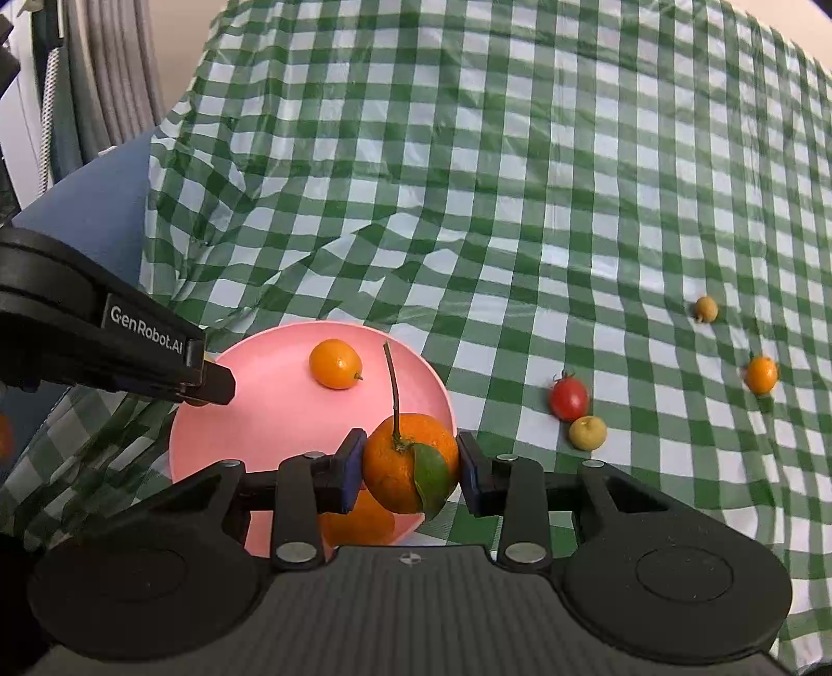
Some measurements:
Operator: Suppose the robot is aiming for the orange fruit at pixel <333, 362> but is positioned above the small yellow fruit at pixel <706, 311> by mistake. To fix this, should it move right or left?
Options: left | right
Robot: left
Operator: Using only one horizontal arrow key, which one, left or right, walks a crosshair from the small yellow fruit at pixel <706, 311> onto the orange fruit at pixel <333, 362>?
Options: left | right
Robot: left
